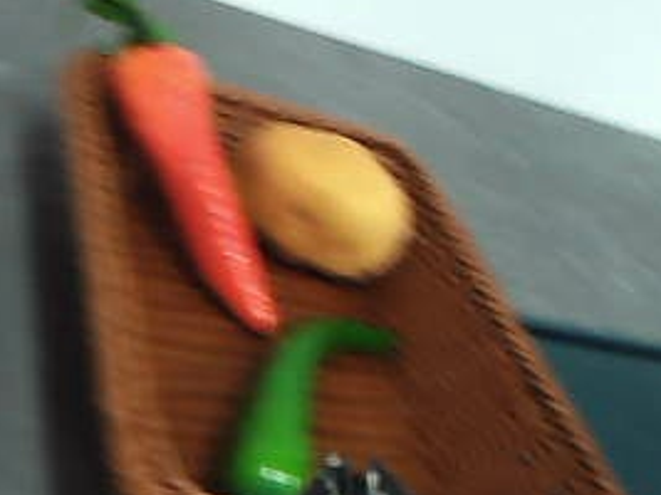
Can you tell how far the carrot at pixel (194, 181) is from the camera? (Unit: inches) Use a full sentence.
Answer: The image puts the carrot at pixel (194, 181) at a depth of 18.7 inches.
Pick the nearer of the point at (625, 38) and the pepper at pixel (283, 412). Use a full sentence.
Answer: Of the pepper at pixel (283, 412) and the point at (625, 38), the one nearer the lens is the pepper at pixel (283, 412).
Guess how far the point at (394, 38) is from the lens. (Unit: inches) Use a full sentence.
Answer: The range from the camera to the point at (394, 38) is 34.5 inches.
